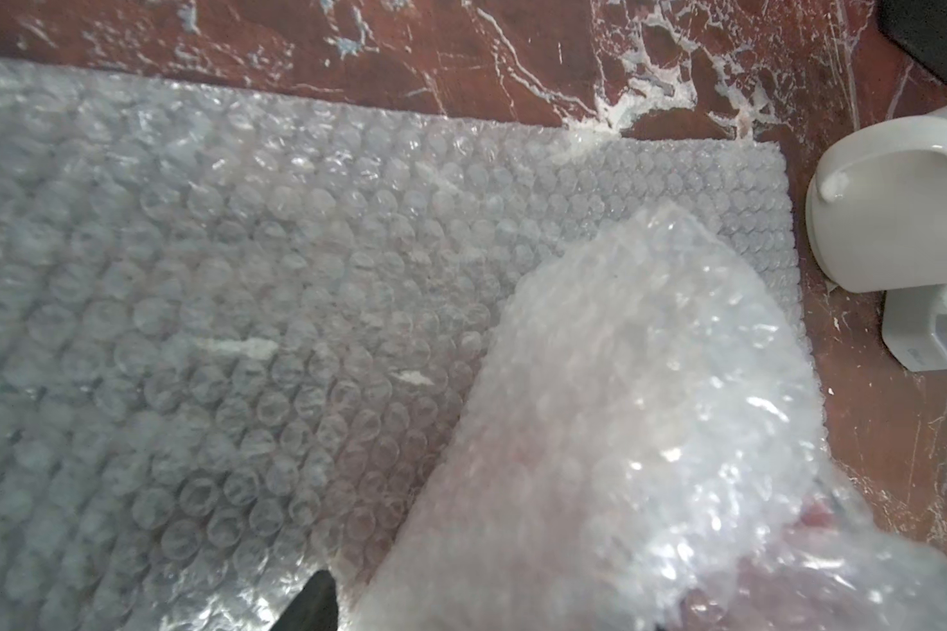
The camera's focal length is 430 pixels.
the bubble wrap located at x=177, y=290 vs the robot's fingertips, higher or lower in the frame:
higher
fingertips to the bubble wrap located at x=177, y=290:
10.4 cm
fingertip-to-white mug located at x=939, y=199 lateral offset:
22.8 cm to the right
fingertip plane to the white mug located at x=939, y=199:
14.8 cm
